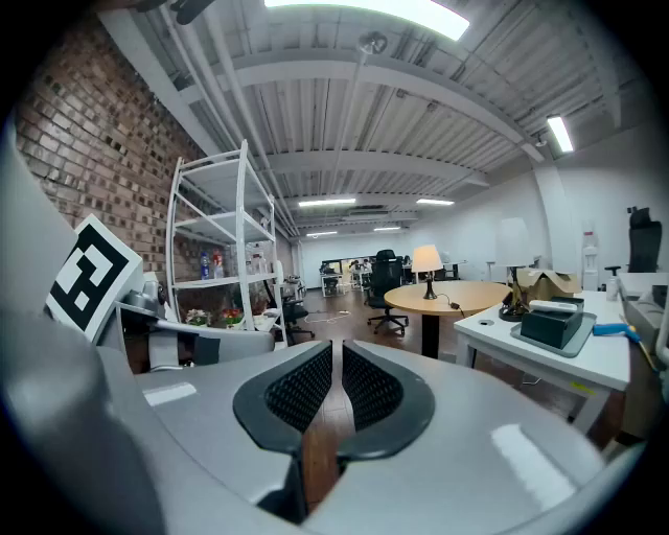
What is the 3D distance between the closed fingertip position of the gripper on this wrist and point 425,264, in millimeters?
1012

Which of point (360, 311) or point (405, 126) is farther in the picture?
point (360, 311)

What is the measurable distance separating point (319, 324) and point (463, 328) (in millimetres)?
2635

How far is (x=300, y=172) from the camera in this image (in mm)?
2953

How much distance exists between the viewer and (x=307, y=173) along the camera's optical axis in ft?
9.948

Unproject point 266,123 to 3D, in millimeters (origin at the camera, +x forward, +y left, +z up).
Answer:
(1606, 950, 1885)

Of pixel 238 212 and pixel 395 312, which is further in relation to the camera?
pixel 395 312

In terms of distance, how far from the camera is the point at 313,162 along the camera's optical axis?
2.352 m

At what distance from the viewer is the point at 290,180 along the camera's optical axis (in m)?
3.167

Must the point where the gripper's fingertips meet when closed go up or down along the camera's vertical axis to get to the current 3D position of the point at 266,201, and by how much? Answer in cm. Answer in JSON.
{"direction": "up", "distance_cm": 76.1}

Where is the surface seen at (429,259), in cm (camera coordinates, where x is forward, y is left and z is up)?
(92.9, -59.6, 2.3)

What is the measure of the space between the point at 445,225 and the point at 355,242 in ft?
10.776

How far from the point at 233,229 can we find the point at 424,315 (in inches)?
65.33

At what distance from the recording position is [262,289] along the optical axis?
292.5 cm

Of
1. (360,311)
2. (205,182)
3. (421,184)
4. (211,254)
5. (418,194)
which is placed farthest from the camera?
(418,194)

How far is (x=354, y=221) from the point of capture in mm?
5502

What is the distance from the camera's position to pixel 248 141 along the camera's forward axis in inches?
70.17

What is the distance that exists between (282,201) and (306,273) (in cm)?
326.2

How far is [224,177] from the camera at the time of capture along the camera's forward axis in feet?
3.422

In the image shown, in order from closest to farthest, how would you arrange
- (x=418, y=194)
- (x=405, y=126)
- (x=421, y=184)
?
(x=405, y=126)
(x=421, y=184)
(x=418, y=194)

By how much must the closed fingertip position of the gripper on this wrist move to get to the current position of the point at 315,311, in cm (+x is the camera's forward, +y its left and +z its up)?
(358.5, 50.7, -112.5)

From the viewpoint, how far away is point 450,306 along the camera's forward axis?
761 millimetres

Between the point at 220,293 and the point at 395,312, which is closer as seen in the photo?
the point at 220,293

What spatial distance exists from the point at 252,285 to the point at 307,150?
2.463m

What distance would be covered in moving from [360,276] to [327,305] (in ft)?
6.196

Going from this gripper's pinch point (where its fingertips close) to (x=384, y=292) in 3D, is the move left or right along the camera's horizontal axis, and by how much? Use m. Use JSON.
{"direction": "right", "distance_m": 0.797}

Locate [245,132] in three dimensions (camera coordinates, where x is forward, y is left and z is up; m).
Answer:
(1.595, 1.243, 1.788)
